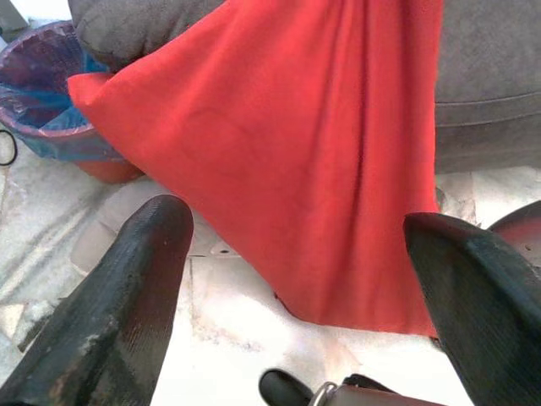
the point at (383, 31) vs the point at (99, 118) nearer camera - The point at (383, 31)
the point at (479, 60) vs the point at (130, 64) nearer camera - The point at (130, 64)
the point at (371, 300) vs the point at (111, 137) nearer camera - The point at (111, 137)
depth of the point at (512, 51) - 38.9cm
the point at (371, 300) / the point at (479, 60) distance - 31.7cm
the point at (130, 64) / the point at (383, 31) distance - 21.0cm
